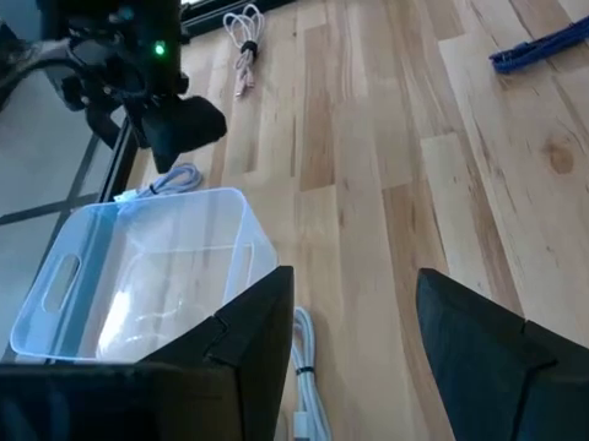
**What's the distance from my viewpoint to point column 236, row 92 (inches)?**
Around 21.3 inches.

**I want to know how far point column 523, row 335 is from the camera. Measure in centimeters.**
Around 6.5 centimeters.

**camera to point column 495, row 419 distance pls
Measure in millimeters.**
66 millimeters.

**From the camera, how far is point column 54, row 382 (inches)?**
About 1.4 inches.

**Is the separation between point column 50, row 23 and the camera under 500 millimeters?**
yes

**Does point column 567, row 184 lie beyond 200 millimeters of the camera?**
yes

